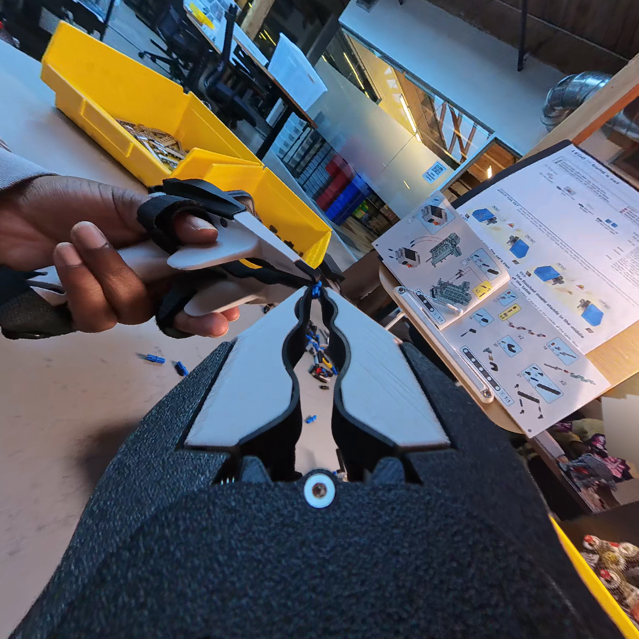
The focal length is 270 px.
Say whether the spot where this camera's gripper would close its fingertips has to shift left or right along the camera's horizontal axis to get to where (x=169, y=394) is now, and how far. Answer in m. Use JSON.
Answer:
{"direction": "left", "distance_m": 0.043}

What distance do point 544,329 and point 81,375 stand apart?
530 millimetres

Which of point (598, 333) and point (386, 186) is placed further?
point (386, 186)

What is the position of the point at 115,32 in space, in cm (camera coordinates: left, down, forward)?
(235.9, -332.1, 310.2)

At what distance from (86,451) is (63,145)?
15.90 inches

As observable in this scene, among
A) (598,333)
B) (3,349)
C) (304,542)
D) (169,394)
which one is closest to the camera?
(304,542)

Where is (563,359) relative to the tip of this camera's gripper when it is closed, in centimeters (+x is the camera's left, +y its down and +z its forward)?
(-33.5, 6.9, 21.5)

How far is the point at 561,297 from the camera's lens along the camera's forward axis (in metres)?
0.388

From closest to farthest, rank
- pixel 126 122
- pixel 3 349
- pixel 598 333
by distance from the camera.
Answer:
pixel 3 349, pixel 598 333, pixel 126 122

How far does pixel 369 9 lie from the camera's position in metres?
4.523

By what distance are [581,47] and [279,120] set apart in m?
3.418

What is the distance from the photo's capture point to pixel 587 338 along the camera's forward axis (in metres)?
0.368

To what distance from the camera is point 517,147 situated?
130.83 inches

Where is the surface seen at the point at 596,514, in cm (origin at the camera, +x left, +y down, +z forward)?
(-44.3, 31.1, 42.8)

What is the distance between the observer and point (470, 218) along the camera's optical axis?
1.467ft

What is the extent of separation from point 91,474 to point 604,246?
657 mm

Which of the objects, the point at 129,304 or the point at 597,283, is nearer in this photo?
the point at 129,304

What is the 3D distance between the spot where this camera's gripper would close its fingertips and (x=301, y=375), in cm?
25.4

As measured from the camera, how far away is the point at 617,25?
259.2 cm

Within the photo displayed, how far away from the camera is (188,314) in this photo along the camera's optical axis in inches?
6.51

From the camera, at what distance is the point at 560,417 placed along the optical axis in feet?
1.164

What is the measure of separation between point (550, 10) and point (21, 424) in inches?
208.63

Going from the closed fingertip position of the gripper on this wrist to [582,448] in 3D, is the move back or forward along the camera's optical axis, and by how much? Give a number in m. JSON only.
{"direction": "forward", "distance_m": 1.344}

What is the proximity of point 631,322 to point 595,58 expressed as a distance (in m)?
4.562

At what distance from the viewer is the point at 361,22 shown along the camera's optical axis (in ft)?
15.086

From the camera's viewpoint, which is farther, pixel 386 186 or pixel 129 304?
pixel 386 186

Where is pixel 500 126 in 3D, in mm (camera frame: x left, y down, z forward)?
(-2324, -2474, 3439)
